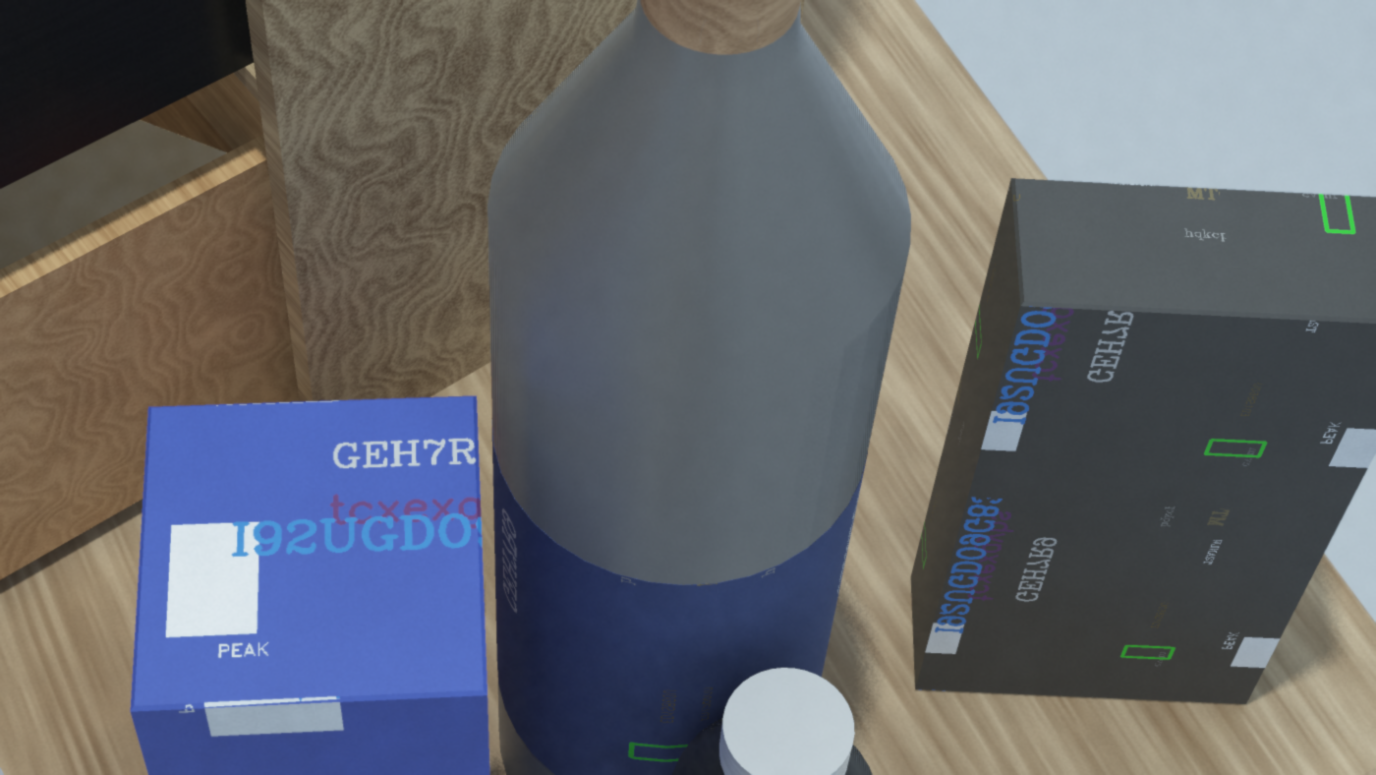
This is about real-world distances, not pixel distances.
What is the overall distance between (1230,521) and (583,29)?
220mm

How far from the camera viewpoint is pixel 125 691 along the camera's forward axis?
26.98 inches

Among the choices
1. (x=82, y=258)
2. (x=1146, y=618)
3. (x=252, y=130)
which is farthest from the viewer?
(x=252, y=130)

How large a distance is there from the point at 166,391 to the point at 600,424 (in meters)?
0.231

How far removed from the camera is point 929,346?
77.2 cm

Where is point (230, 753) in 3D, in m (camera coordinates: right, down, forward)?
(-0.091, 0.073, 0.478)

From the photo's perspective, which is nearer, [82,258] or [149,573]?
[149,573]

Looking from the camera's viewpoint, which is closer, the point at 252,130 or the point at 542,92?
the point at 542,92

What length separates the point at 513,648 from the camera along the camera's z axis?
0.606 meters

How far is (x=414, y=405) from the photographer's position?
0.505 m

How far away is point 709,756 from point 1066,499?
4.71 inches

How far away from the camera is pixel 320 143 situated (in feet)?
2.052

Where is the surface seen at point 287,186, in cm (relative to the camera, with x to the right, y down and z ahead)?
(-10.5, -5.3, 62.9)

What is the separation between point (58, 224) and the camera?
73.8 cm

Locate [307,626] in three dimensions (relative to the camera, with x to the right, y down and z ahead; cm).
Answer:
(-7.5, 4.7, 47.3)

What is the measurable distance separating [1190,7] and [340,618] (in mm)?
1587

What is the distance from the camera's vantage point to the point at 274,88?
0.598 meters

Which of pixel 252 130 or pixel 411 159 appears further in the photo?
pixel 252 130

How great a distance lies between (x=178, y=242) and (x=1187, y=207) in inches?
10.39

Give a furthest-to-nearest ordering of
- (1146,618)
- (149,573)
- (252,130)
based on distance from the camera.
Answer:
1. (252,130)
2. (1146,618)
3. (149,573)

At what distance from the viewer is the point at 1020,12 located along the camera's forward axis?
6.342 ft

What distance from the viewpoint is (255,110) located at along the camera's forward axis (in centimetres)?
75.0

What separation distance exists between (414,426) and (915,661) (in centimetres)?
24.5
